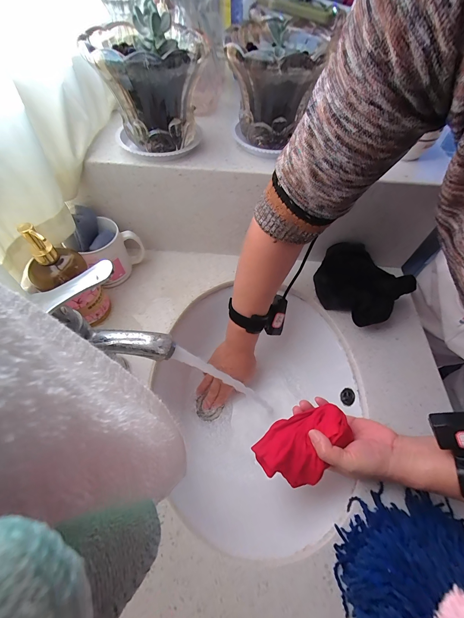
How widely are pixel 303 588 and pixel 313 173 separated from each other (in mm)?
441

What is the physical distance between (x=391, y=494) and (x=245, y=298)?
0.322 m

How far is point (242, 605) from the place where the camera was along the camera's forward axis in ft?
0.921

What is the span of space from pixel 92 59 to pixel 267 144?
0.803 feet

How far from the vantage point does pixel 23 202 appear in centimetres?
35.5

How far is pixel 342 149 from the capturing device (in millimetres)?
228

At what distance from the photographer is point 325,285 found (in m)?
0.490

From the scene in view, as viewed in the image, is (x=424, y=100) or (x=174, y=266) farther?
(x=174, y=266)

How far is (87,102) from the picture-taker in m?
0.438

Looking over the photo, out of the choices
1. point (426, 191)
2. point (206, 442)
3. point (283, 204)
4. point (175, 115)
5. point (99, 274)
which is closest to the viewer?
point (99, 274)

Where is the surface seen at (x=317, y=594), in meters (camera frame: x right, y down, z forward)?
(0.094, 0.312, 0.288)

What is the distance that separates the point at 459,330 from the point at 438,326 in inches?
4.12

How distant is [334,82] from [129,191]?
351mm

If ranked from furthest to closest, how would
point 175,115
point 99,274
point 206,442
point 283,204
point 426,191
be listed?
point 206,442
point 426,191
point 175,115
point 283,204
point 99,274

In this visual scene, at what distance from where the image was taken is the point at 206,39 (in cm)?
33.5

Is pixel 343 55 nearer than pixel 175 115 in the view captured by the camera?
Yes

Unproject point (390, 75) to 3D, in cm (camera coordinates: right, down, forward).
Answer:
(10.6, -15.6, 17.6)

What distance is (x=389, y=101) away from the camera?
0.602 feet

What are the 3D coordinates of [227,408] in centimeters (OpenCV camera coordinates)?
(-1.0, 20.1, 53.3)

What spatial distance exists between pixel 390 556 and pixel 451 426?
145mm

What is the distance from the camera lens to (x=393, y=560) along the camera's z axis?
0.263 meters

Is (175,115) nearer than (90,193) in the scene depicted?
Yes

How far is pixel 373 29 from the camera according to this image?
0.167 m
